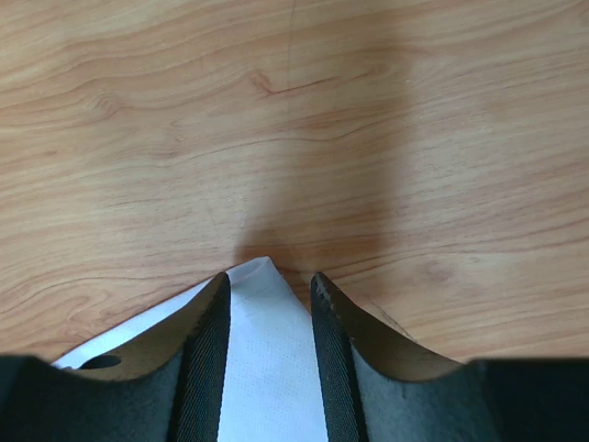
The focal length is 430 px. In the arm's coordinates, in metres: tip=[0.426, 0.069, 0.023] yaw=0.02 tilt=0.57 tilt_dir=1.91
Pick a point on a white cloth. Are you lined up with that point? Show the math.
White cloth: pixel (273, 435)
Where the gripper would land: (272, 282)
Gap right in the picture ≈ -0.001 m
Gap up in the picture ≈ -0.073 m
Picture right, in the arm's axes = (cos(yaw), sin(yaw)) = (cos(0.02), sin(0.02)) = (1.000, 0.020)
Picture up, in the arm's axes = (-sin(yaw), cos(yaw)) = (-0.020, 1.000)
Move = gap right · picture right + gap up · picture up = -0.001 · (1.000, 0.020) + (-0.073) · (-0.020, 1.000) = (0.000, -0.073) m
New position = tip + move = (0.426, 0.069) + (0.000, -0.073) = (0.426, -0.004) m
Distance to move = √(0.000² + (-0.073)²) = 0.073 m
Lined up (within 0.02 m)? 0.073 ≥ 0.02, so no
